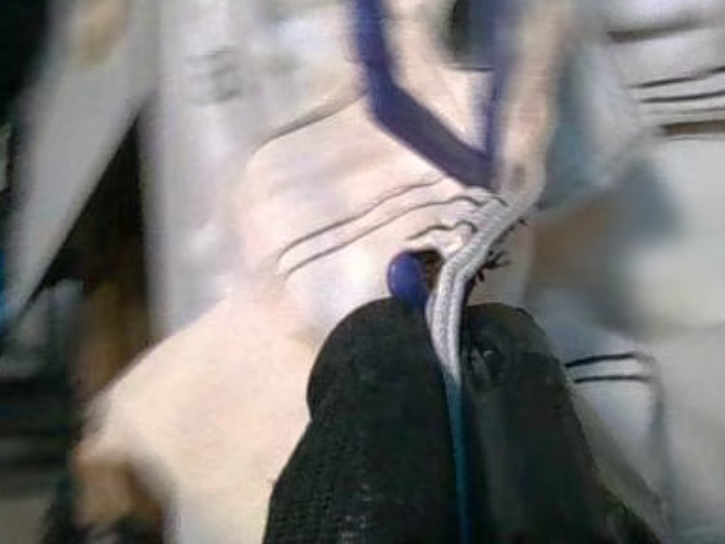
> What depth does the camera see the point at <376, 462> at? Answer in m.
0.064 metres
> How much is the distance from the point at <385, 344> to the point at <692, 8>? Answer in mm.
146 millimetres
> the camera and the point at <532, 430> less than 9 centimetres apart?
yep
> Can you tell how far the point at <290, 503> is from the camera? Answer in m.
0.065 metres
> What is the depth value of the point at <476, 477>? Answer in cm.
6.6 centimetres
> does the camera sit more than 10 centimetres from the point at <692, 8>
yep
